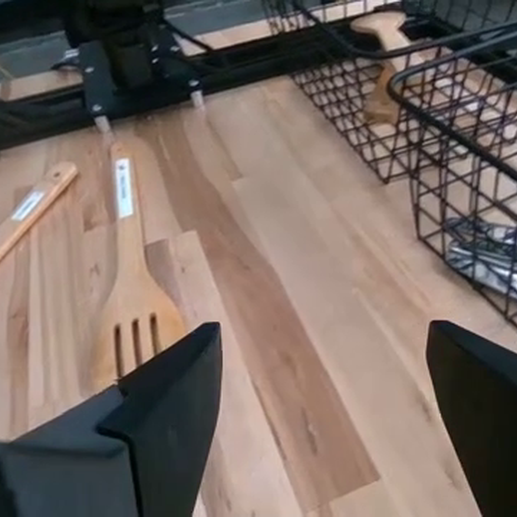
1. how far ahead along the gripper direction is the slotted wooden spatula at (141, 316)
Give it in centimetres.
About 18.2 cm
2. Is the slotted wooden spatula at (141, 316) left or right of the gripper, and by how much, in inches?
4.4 in to the left
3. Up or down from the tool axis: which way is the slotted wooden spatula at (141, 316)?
Down
